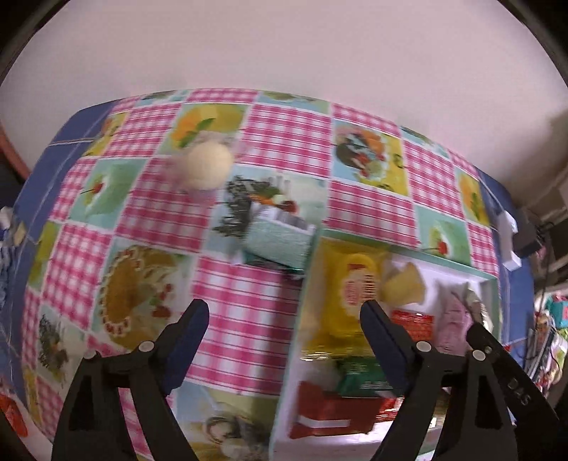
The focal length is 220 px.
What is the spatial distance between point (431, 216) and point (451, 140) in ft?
0.709

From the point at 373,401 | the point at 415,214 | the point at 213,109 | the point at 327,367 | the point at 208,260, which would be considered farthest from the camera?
the point at 213,109

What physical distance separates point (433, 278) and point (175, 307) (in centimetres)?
28.9

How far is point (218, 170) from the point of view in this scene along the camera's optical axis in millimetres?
212

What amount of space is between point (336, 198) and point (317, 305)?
132mm

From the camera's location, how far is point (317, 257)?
18.9 centimetres

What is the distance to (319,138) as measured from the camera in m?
0.277

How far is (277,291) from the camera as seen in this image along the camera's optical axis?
0.203 m

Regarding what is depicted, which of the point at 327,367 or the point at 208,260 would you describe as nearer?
the point at 327,367

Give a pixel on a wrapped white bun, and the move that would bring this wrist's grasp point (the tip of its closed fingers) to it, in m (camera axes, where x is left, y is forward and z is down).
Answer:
(208,165), offset (0.077, 0.075, -0.116)

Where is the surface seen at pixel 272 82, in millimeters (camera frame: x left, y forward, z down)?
(17, 293, -271)

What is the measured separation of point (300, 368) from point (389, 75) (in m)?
0.415

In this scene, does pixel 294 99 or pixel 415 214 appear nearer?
pixel 415 214

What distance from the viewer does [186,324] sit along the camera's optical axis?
0.274 feet

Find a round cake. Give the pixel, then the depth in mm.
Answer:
(404,287), 170 mm

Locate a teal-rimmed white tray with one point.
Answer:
[490, 280]

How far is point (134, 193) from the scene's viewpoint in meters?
0.227

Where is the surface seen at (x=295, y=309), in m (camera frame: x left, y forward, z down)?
(-0.012, 0.198, 0.061)

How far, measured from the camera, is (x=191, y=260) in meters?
0.205

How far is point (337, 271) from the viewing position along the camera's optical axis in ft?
0.577

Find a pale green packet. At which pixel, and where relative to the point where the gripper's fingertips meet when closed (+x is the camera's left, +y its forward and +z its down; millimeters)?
(280, 241), offset (2, 63, -37)
